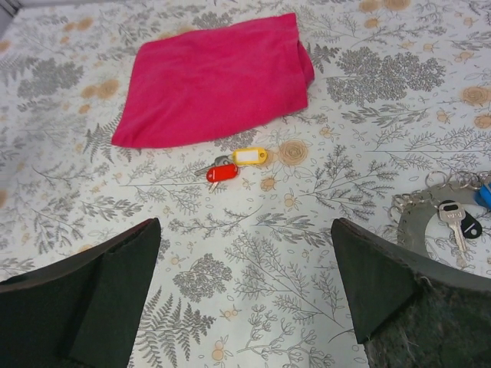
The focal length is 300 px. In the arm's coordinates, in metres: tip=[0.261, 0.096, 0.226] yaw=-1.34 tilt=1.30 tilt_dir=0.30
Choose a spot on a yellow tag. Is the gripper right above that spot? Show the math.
Yellow tag: pixel (246, 156)
Where the gripper would land: (295, 279)
Offset right in the image ≈ -0.054 m
Offset up in the image ≈ 0.163 m
Image right, in the arm's axes = (cos(yaw), sin(yaw)) = (cos(-1.34), sin(-1.34)) = (0.229, -0.973)
Image up, in the arm's axes = (-sin(yaw), cos(yaw)) = (0.973, 0.229)
Move = offset right × image right + offset up × image up = -0.054 × (0.229, -0.973) + 0.163 × (0.973, 0.229) = (0.146, 0.090) m
New position = tip + move = (0.261, 0.096) + (0.146, 0.090) = (0.407, 0.186) m
Distance to move = √(0.146² + 0.090²) = 0.172 m
Lined up (within 0.02 m)? 0.172 ≥ 0.02, so no
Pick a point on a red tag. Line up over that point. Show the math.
Red tag: pixel (227, 172)
Where the gripper would land: (295, 279)
Offset right in the image ≈ -0.080 m
Offset up in the image ≈ 0.140 m
Image right, in the arm's axes = (cos(yaw), sin(yaw)) = (cos(-1.34), sin(-1.34)) = (0.229, -0.973)
Image up, in the arm's axes = (-sin(yaw), cos(yaw)) = (0.973, 0.229)
Move = offset right × image right + offset up × image up = -0.080 × (0.229, -0.973) + 0.140 × (0.973, 0.229) = (0.118, 0.110) m
New position = tip + move = (0.261, 0.096) + (0.118, 0.110) = (0.379, 0.206) m
Distance to move = √(0.118² + 0.110²) = 0.161 m
Lined up already (within 0.02 m)? 0.161 ≥ 0.02, so no
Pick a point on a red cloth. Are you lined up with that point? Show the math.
Red cloth: pixel (209, 84)
Where the gripper would land: (295, 279)
Offset right in the image ≈ -0.109 m
Offset up in the image ≈ 0.288 m
Image right, in the arm's axes = (cos(yaw), sin(yaw)) = (cos(-1.34), sin(-1.34)) = (0.229, -0.973)
Image up, in the arm's axes = (-sin(yaw), cos(yaw)) = (0.973, 0.229)
Move = offset right × image right + offset up × image up = -0.109 × (0.229, -0.973) + 0.288 × (0.973, 0.229) = (0.255, 0.172) m
New position = tip + move = (0.261, 0.096) + (0.255, 0.172) = (0.516, 0.268) m
Distance to move = √(0.255² + 0.172²) = 0.308 m
Lined up (within 0.02 m)? 0.308 ≥ 0.02, so no
